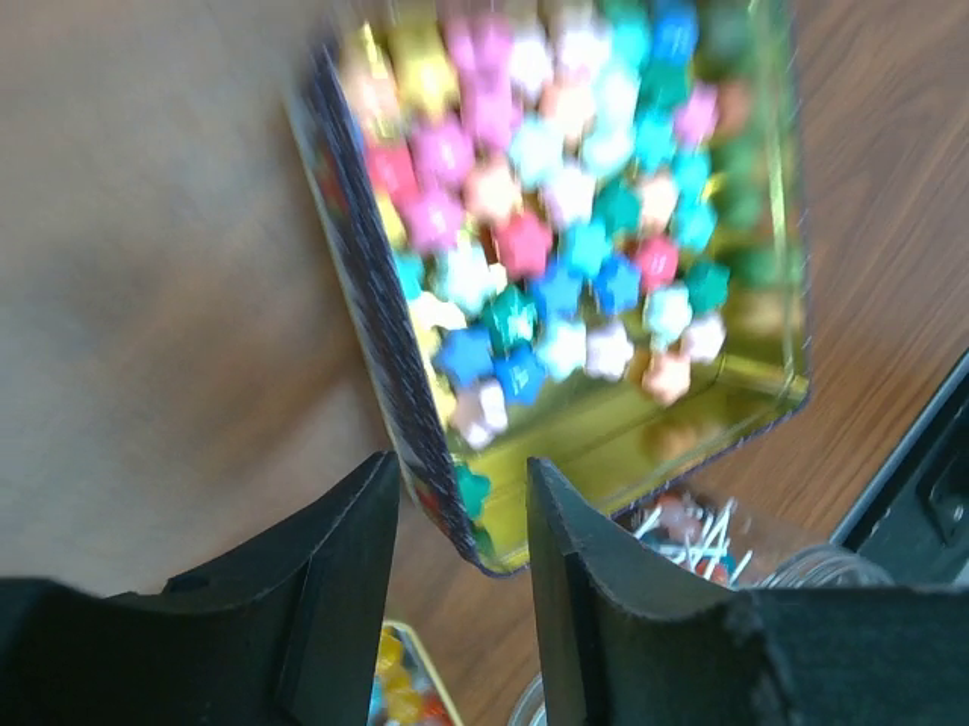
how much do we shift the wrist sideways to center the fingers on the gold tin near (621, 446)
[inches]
Right 2.5 inches.

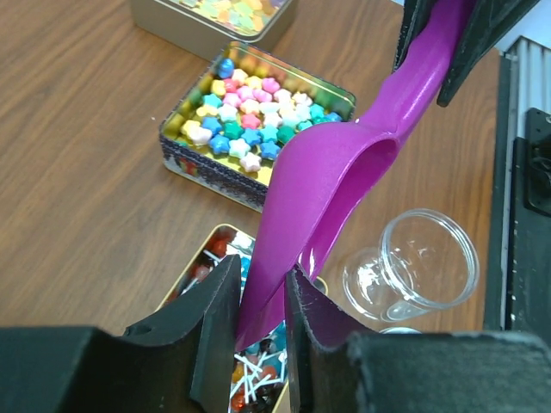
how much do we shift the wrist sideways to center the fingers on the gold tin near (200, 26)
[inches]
Left 3.5 inches.

